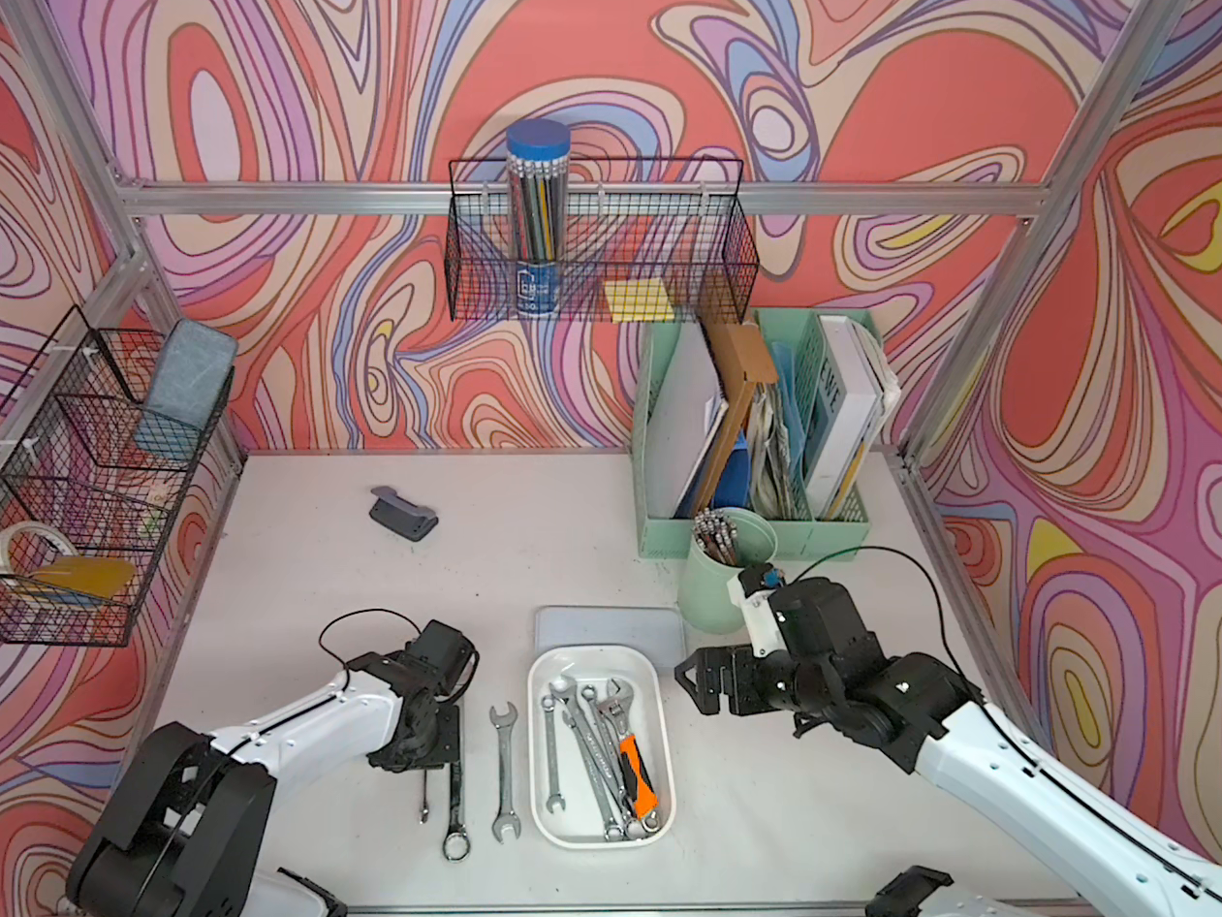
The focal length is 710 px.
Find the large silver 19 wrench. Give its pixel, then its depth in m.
(565, 690), 0.935 m
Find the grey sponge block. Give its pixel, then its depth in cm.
(196, 363), 82.3 cm
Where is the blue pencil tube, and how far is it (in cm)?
(538, 213), 77.0 cm
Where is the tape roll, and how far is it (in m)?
(0, 551), 0.669 m
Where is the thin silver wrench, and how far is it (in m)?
(548, 701), 0.930 m
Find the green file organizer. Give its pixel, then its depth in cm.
(785, 416), 95.3 cm
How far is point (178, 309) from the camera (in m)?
1.030
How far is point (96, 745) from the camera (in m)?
0.890
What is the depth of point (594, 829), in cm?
83.7
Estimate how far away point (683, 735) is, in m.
0.922
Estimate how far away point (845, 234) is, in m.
0.977
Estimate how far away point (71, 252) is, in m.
0.843
